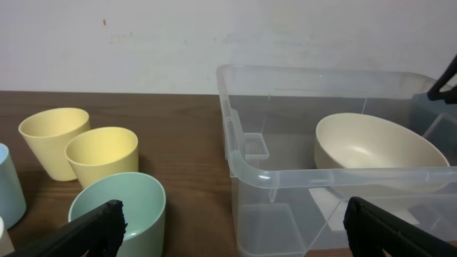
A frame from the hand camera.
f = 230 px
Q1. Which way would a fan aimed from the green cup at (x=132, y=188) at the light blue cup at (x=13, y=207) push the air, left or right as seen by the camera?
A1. left

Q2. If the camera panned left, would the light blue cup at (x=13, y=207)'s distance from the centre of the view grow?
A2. no

